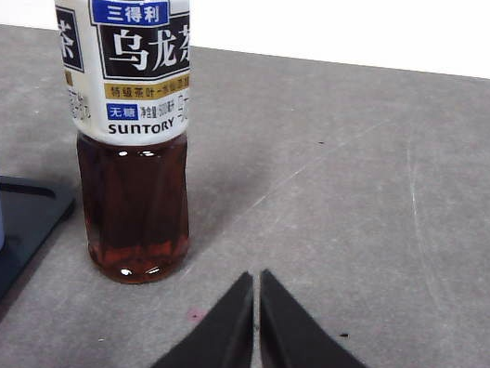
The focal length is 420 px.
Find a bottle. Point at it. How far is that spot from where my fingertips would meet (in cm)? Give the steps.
Where the fingertips would meet: at (257, 285), depth ≈ 12.3 cm
Bottle: at (122, 11), depth ≈ 16.9 cm
Ahead = object depth - fingertip depth = 16.9 - 12.3 = 4.6 cm
Right of the fingertips ≈ -5.4 cm
Down from the fingertips ≈ -9.9 cm
Straight-line distance = √(ahead² + right² + down²) = √(4.6² + (-5.4)² + (-9.9)²) = 12.2 cm
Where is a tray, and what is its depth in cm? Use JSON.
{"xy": [33, 204], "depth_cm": 31.2}
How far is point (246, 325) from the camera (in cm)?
9.8
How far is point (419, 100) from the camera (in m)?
0.577
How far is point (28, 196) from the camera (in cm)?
31.9
